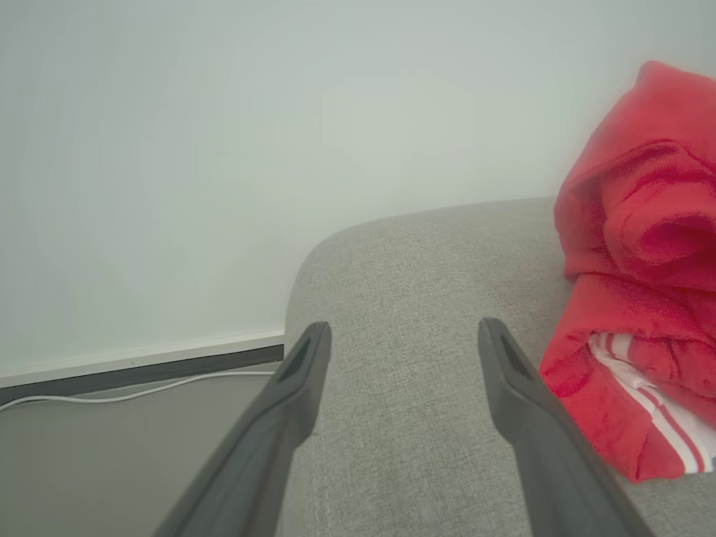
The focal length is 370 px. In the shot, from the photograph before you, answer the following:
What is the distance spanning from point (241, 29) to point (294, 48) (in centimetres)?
5.6

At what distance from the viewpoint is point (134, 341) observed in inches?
26.13

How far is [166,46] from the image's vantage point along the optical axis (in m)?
0.426

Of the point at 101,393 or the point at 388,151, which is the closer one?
the point at 388,151

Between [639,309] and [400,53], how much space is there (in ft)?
1.365

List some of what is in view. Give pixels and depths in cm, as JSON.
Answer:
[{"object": "clothing", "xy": [713, 277], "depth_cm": 13.3}]

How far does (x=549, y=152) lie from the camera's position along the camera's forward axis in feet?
1.821

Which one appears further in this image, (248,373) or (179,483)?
(248,373)

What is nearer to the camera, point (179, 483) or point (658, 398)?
point (658, 398)

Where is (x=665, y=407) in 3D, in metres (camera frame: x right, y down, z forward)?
(0.130, 0.059, 0.137)

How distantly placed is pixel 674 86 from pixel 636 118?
0.018 metres

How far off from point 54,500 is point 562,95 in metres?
0.916

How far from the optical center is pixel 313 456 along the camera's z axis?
0.202 metres

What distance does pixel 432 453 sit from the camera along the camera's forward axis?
16.8 centimetres

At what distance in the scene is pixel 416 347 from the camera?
222 mm

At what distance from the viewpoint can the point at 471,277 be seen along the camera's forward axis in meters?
0.261

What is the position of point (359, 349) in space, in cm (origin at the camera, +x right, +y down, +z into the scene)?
(0.1, 5.3, 24.0)

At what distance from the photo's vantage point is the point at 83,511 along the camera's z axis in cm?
50.4
